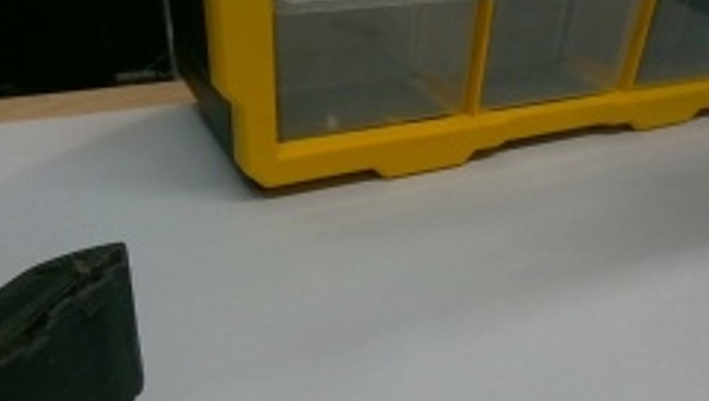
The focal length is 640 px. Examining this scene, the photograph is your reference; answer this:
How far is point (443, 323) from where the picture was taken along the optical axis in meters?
0.25

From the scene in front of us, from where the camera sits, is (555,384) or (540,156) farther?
(540,156)

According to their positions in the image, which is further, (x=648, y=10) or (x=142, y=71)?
(x=142, y=71)

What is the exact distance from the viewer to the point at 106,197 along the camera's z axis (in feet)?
1.07

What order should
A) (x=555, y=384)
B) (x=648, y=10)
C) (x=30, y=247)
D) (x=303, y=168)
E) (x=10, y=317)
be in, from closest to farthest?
(x=10, y=317), (x=555, y=384), (x=30, y=247), (x=303, y=168), (x=648, y=10)

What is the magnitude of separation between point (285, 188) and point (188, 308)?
102 millimetres

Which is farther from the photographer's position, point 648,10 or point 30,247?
point 648,10

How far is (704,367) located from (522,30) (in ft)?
0.68

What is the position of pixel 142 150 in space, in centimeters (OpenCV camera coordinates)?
(-12.0, -2.8, 37.1)

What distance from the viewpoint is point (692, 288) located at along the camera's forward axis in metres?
0.28

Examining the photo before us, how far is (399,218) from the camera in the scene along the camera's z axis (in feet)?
1.05

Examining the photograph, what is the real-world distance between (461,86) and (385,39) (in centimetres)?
5.7

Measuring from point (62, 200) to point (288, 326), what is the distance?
14.8 centimetres

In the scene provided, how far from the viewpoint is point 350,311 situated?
256mm

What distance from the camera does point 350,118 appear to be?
338 millimetres

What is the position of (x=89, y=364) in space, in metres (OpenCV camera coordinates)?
(-0.032, 0.020, 0.077)

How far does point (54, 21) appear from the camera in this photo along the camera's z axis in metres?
1.38

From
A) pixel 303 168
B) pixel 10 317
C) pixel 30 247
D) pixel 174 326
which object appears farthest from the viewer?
pixel 303 168

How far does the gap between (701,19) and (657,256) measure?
203mm

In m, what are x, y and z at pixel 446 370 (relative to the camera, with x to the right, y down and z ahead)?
(0.034, 0.062, 0.228)

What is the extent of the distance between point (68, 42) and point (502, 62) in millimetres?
1270

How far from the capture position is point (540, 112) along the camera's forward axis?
0.38 meters

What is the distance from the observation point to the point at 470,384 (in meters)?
0.22
